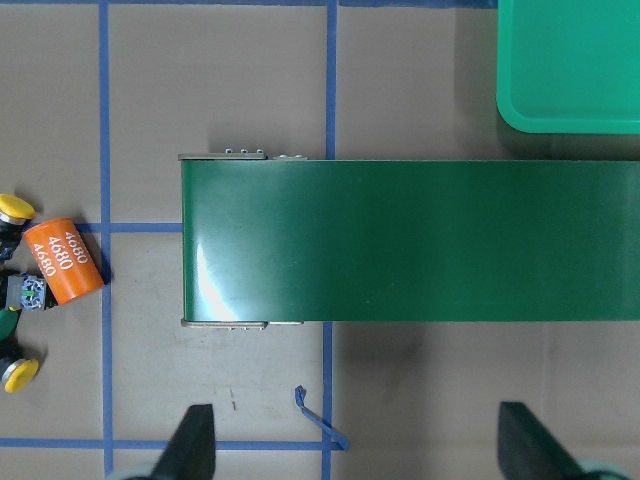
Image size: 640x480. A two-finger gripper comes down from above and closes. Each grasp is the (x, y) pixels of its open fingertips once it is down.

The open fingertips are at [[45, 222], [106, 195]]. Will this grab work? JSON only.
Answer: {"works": false, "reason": "finger_hits_object"}

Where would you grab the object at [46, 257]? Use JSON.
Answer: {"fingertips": [[36, 270], [107, 244]]}

